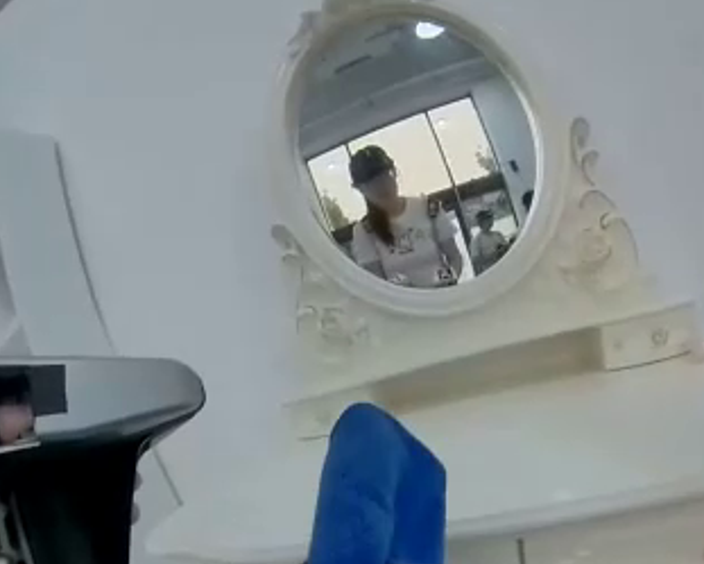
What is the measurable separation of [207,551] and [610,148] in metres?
0.879

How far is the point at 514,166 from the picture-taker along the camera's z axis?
0.628 meters

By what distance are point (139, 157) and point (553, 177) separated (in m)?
0.966

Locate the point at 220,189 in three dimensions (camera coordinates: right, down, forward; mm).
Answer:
(-293, -221, 779)

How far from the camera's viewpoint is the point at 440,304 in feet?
2.044

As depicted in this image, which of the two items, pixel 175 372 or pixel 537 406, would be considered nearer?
pixel 175 372

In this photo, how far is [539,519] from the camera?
213mm

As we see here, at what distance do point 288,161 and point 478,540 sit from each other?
27.95 inches

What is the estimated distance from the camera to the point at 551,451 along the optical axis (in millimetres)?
303

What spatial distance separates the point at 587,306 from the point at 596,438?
32.3 cm

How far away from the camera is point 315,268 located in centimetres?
68.9

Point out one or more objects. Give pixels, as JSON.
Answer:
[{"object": "mirror", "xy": [415, 157]}]

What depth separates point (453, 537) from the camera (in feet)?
0.749

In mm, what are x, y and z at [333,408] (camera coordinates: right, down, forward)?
(-32, 217, 563)

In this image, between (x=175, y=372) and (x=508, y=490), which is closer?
(x=175, y=372)

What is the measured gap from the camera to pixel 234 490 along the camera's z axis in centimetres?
44.4

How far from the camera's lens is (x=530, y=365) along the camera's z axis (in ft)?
1.718

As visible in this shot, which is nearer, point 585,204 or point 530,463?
point 530,463
